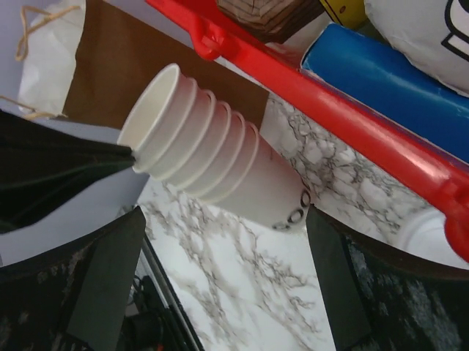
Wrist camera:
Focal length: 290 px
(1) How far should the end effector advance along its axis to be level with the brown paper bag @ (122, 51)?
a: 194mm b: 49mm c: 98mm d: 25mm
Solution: a
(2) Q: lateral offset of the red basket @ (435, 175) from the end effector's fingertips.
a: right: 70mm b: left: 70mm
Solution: a
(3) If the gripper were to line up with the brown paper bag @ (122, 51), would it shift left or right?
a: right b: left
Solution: b
